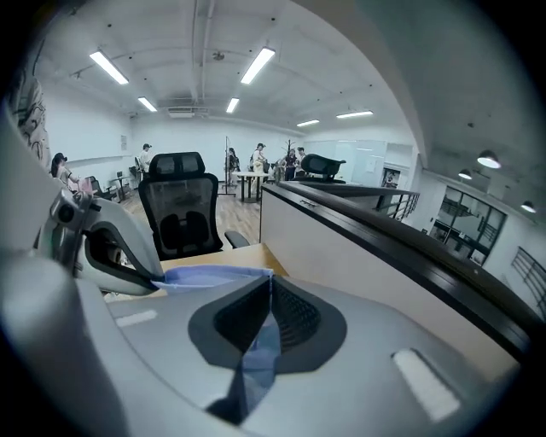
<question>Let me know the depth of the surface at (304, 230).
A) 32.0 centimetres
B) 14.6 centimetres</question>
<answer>A</answer>
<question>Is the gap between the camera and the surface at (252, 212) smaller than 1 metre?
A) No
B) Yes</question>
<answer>A</answer>
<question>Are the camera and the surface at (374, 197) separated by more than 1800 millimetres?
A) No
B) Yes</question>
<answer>A</answer>
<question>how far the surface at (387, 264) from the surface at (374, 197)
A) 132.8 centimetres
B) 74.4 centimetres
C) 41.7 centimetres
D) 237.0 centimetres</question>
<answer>A</answer>
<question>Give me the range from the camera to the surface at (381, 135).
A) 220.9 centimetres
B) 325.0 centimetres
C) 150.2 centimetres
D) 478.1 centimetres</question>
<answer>B</answer>
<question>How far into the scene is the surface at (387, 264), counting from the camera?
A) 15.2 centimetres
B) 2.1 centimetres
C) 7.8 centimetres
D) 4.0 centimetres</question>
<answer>A</answer>
